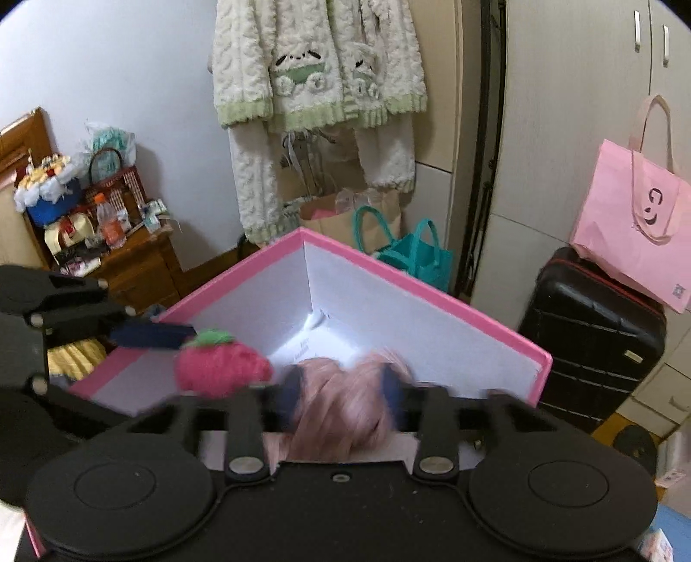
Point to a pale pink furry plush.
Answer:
(337, 415)

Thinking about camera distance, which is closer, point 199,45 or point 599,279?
point 599,279

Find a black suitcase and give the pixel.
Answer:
[592, 333]

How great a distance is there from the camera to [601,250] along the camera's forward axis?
0.491 metres

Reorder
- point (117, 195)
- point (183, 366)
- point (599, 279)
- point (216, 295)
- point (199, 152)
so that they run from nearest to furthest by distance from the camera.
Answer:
point (183, 366)
point (216, 295)
point (599, 279)
point (117, 195)
point (199, 152)

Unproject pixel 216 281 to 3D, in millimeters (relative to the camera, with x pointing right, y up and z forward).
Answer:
(-87, 14, 213)

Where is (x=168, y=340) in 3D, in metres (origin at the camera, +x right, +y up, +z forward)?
(-0.105, -0.024, 0.176)

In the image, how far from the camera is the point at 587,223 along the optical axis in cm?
50.1

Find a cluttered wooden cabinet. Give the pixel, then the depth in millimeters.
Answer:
(138,264), 835 millimeters

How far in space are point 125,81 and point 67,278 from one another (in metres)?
1.159

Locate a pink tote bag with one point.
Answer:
(639,216)

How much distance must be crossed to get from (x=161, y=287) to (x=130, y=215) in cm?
26.1

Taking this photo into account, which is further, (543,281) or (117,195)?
(117,195)

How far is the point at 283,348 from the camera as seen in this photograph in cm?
29.9

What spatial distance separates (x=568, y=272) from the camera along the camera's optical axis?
56.9 centimetres

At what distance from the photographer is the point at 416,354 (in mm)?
236

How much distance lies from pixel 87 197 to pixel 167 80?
20.50 inches

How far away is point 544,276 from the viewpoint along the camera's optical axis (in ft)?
1.948

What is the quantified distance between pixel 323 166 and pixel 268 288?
112.2 centimetres

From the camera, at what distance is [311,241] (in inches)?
9.97

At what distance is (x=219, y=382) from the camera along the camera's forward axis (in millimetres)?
153
